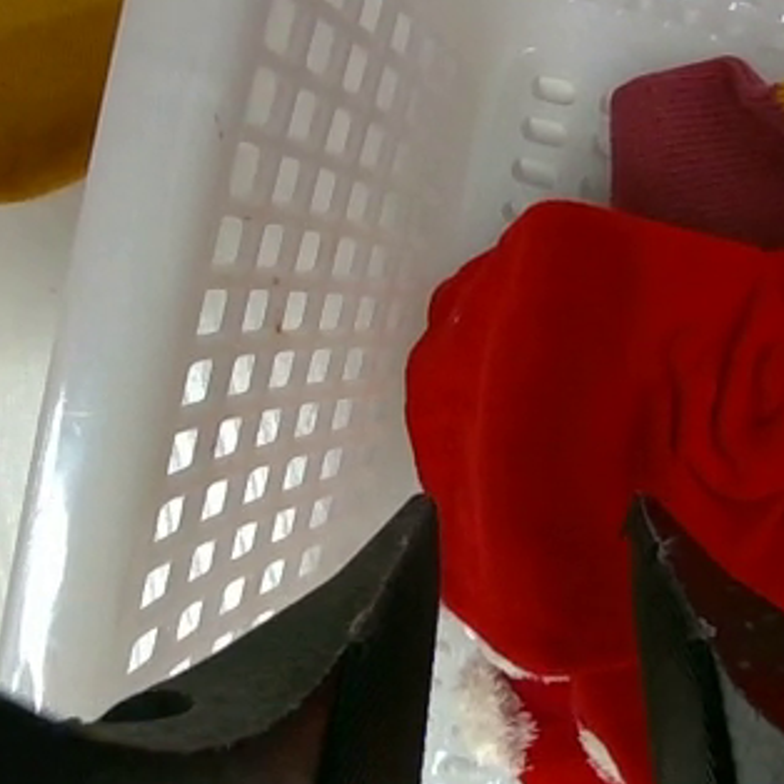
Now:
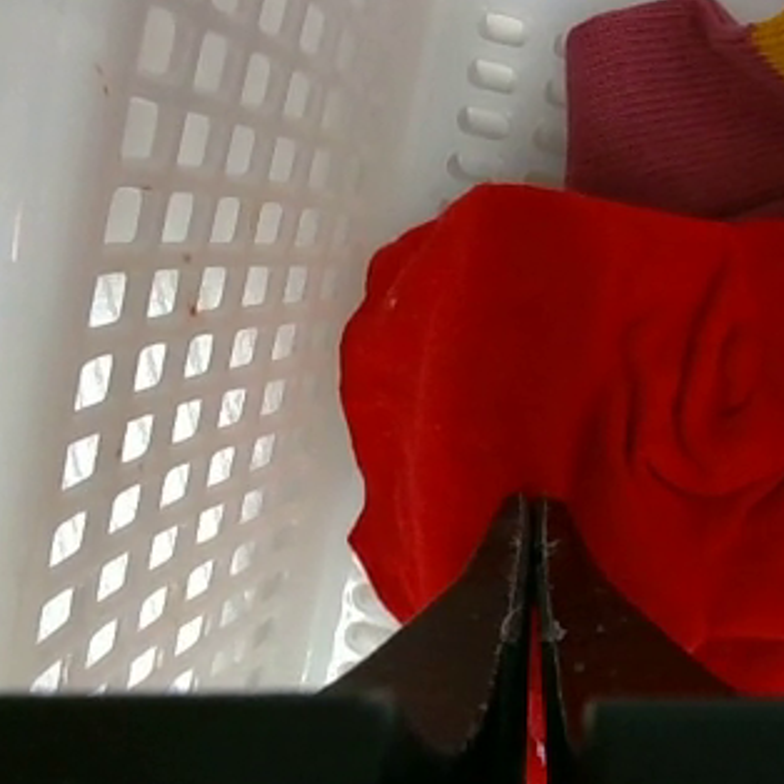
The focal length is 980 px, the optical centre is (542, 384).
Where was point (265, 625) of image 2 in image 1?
hidden
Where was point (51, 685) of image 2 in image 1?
[147, 649]
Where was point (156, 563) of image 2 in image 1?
[237, 554]
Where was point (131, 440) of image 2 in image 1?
[222, 439]
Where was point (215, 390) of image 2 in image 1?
[294, 402]
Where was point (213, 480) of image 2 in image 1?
[288, 485]
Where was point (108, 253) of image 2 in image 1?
[215, 271]
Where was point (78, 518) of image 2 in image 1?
[178, 501]
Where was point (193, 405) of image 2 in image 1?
[275, 413]
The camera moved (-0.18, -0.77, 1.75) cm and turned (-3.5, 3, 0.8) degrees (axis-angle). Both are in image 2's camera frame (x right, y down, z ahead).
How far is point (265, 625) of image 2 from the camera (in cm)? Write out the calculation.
In image 1: hidden, so can't triangulate
Estimated depth ≈ 20.6 cm
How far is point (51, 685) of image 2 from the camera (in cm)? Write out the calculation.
In image 1: (147, 649)
Lens distortion: small
With the camera's turn undone = (147, 649) rotated by (3.5, -3, -0.8) degrees = (96, 597)
Disparity in y = 597 − 685 = -88 px
Pixels from centre = 597 − 384 = 213 px
Depth = (focal length × move down − pixels from centre × move ahead) / disparity = (980 × (-0.77) − 213 × 1.75) / (-88) = (-754.6 − 372.75) / (-88) = -1127.35 / (-88) = 12.8 cm
